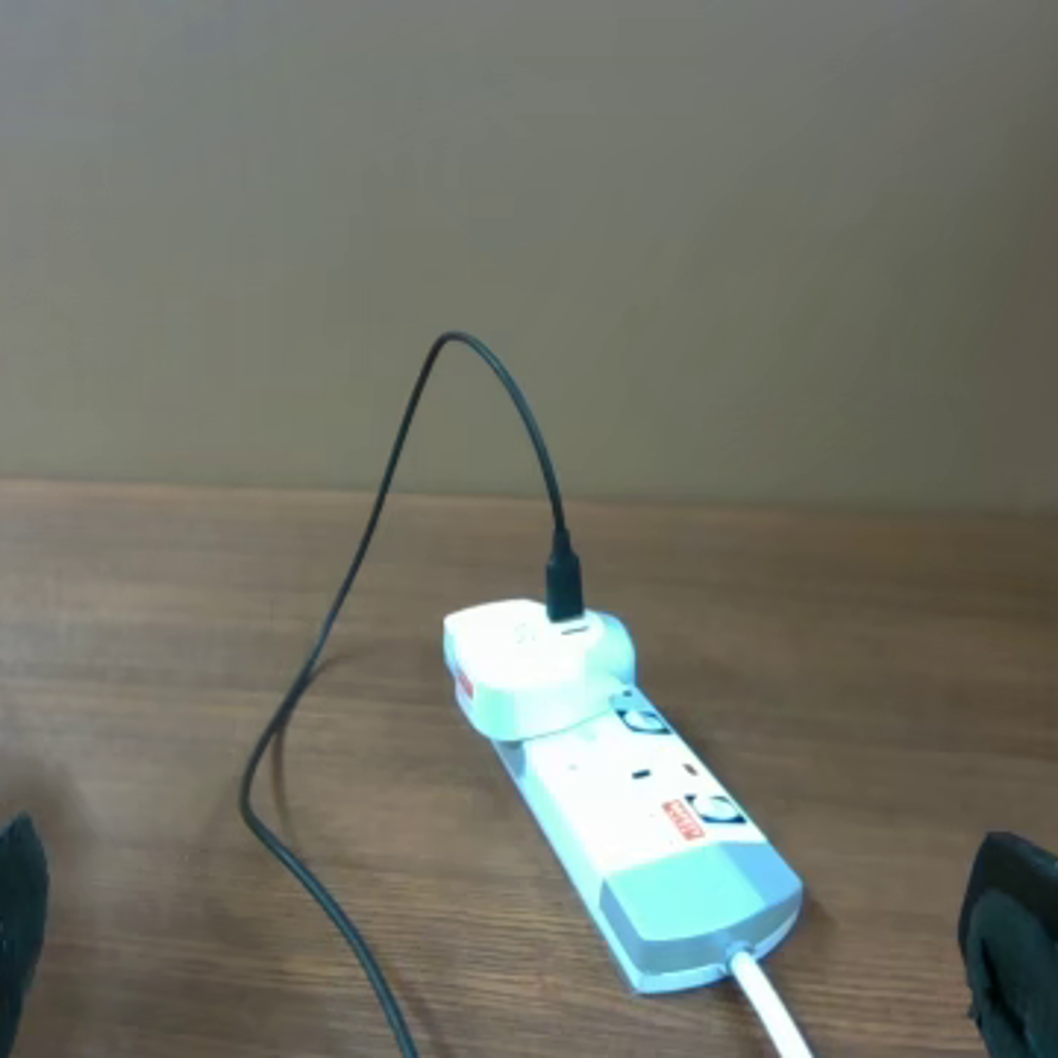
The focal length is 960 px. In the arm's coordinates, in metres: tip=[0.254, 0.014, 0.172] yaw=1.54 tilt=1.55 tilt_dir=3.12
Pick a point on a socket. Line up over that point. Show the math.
Socket: at (636, 824)
Spot straight below the gripper: below the picture
Error right in the picture ≈ 0.043 m
Error up in the picture ≈ 0.182 m
Picture right, in the arm's axes = (cos(yaw), sin(yaw)) = (cos(1.54), sin(1.54)) = (0.031, 1.000)
Picture up, in the arm's axes = (-sin(yaw), cos(yaw)) = (-1.000, 0.031)
Move = error right × picture right + error up × picture up = 0.043 × (0.031, 1.000) + 0.182 × (-1.000, 0.031) = (-0.181, 0.049) m
Target = tip + move = (0.254, 0.014) + (-0.181, 0.049) = (0.073, 0.063) m
Length of the move = √((-0.181)² + 0.049²) = 0.188 m
Lined up before the move (within 0.02 m)? 0.188 ≥ 0.02, so no
